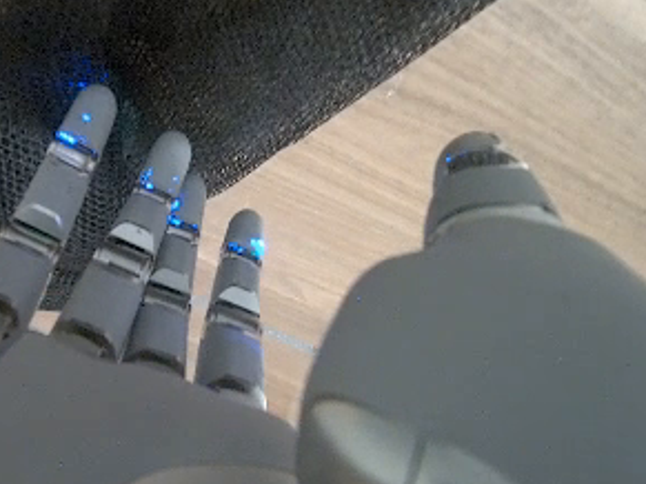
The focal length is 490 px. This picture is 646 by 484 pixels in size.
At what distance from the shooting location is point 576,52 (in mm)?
236

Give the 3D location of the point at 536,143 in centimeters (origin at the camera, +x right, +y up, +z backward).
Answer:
(9.5, 4.4, -27.6)

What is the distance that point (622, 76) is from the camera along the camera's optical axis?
0.246 m

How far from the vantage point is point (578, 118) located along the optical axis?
264 millimetres

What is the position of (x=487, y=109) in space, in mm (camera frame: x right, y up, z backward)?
(70, 57, -261)

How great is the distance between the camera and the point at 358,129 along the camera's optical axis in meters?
0.273

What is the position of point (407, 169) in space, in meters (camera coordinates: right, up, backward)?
(0.041, 0.037, -0.297)

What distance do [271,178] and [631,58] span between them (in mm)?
167

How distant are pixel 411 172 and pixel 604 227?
0.355 ft

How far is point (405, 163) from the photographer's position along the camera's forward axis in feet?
0.961

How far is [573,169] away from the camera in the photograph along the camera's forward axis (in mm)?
291

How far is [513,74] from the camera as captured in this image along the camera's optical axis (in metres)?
0.245

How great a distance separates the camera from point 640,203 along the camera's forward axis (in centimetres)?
31.0

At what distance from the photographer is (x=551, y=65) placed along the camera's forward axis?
24.1 cm
